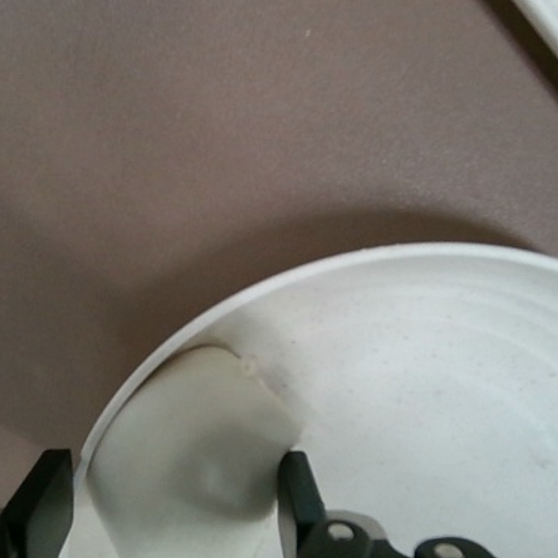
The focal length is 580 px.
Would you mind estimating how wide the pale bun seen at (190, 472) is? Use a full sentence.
The pale bun seen at (190, 472) measures 5.6 cm across.
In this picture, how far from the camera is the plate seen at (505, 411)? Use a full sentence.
The z-distance from the camera to the plate seen at (505, 411) is 16.6 cm.
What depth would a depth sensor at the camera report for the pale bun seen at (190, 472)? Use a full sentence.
The camera sees the pale bun seen at (190, 472) at a depth of 14.0 cm.
